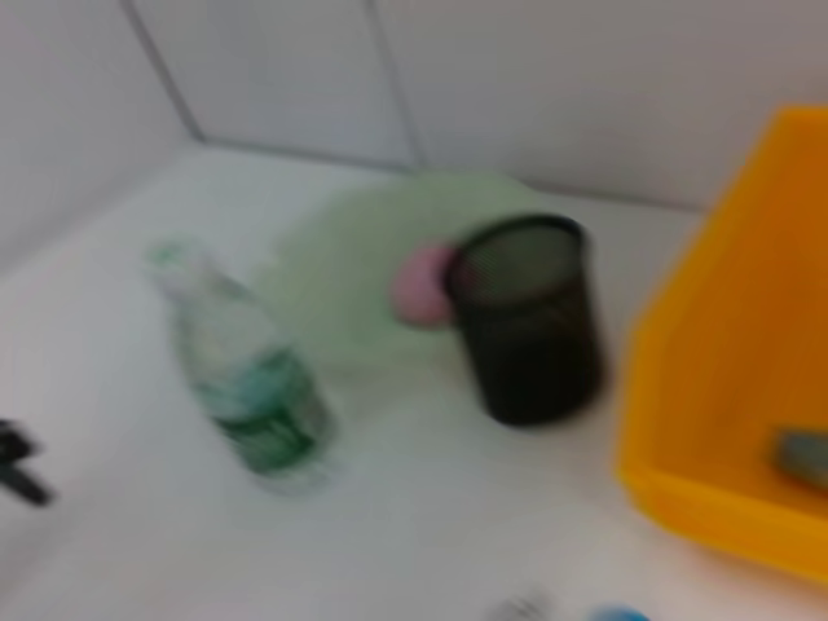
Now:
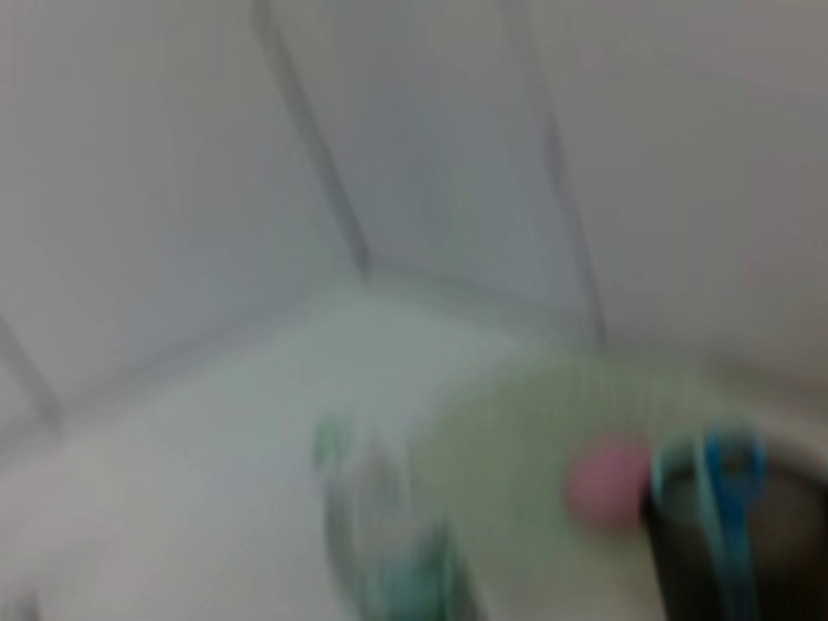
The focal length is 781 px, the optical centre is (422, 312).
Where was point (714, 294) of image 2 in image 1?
[483, 137]
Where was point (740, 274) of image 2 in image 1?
[499, 115]
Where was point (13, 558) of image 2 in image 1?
out of view
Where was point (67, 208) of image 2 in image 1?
out of view
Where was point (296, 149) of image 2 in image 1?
[76, 62]
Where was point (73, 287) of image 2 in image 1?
out of view
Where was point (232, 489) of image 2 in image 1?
[73, 388]
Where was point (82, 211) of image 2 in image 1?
out of view
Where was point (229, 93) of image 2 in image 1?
out of view
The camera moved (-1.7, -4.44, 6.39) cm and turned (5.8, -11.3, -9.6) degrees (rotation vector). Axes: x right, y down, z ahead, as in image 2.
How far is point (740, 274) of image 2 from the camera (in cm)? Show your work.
Same point in image 1: (499, 115)
Lens distortion: small
Without the rotation = (499, 115) rotated by (-5.8, 11.3, 9.6) degrees = (683, 219)
Shift in x = 683 - 740 = -57 px
Pixels from centre = 683 - 422 = 261 px
Depth = (focal length * move right - pixels from centre * move ahead) / shift = (781 * (-1.7) - 261 * 6.39) / (-57) = (-1327.7 - 1667.79) / (-57) = -2995.49 / (-57) = 52.6 cm
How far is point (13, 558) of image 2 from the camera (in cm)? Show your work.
Same point in image 1: out of view, so can't triangulate
Depth ≈ 58.5 cm
